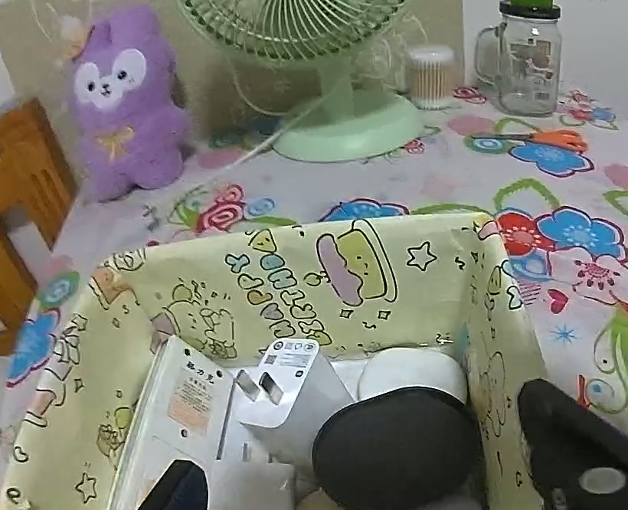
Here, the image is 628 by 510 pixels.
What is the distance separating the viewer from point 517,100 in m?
0.506

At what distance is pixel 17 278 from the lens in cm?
61.8

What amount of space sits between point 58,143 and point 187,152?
0.185 meters

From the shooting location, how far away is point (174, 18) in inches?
19.94

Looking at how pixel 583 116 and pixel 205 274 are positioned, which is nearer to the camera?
pixel 205 274

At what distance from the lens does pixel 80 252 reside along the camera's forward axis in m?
0.444

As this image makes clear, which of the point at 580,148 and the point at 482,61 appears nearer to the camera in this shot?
the point at 580,148

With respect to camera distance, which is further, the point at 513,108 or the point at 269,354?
the point at 513,108

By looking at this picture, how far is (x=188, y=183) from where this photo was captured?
507 millimetres

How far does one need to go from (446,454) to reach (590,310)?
0.533 ft

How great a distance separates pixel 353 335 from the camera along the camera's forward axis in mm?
241

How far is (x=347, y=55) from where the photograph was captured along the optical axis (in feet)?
1.336

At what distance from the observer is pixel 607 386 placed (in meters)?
0.220

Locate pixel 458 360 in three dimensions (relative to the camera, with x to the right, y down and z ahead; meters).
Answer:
(0.073, 0.053, 0.227)

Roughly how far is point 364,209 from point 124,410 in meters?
0.247

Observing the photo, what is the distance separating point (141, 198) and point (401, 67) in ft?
1.216

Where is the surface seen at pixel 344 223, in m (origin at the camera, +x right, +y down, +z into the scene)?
(0.013, -0.014, 0.211)

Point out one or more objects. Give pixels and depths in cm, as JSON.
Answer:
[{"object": "charger", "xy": [290, 378], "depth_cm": 19.3}, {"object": "box", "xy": [290, 279], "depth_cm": 22.6}, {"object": "black case", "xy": [394, 455], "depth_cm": 17.6}]
